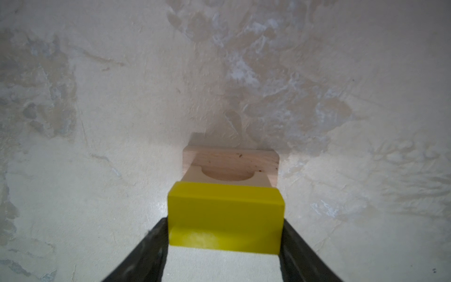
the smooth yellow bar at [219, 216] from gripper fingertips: 0.018 metres
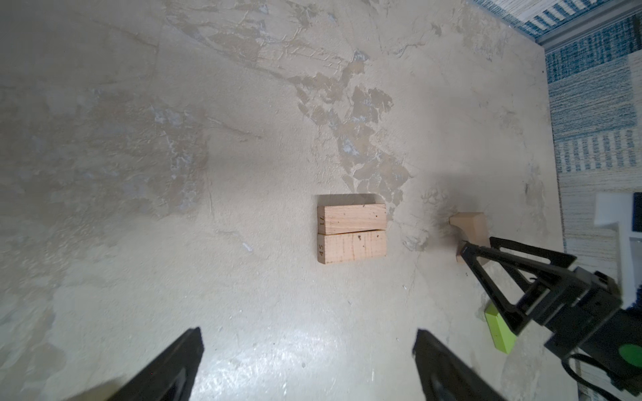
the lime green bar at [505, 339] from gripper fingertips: 0.391 metres
